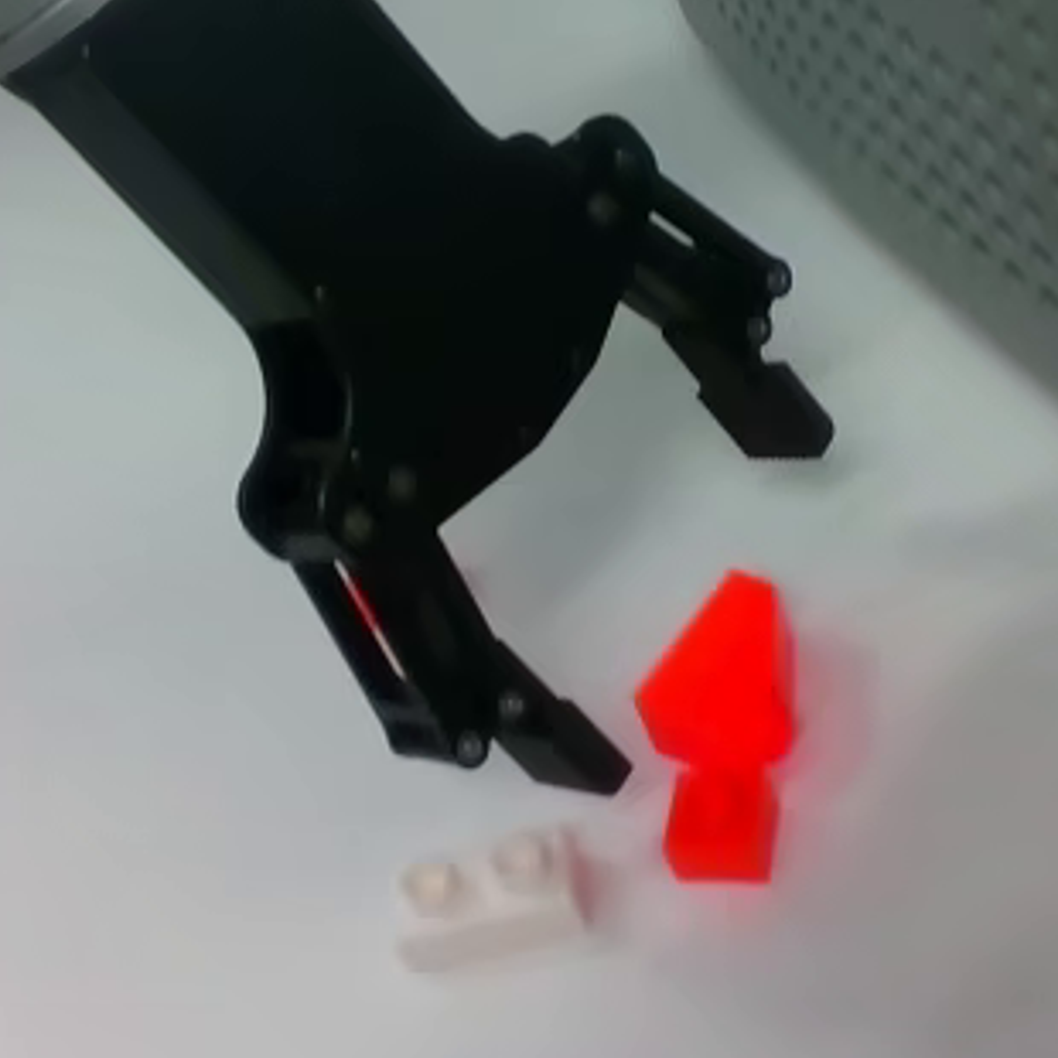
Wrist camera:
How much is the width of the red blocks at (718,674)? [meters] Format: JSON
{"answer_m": 0.026}
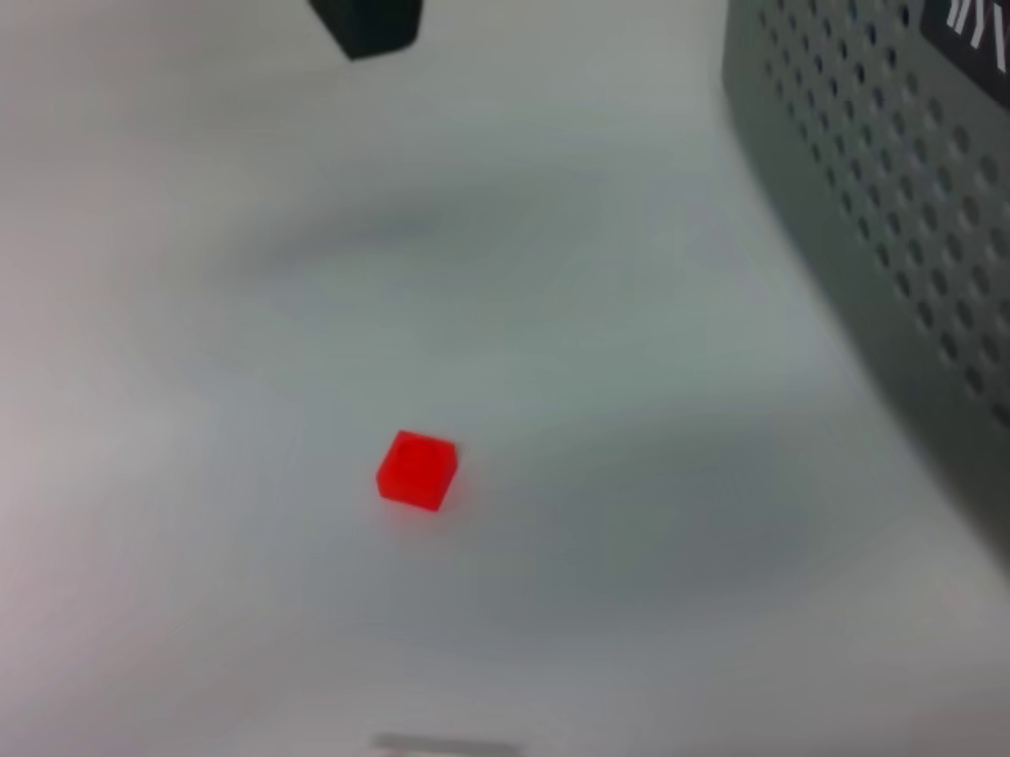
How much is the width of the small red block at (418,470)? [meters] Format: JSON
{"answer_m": 0.018}
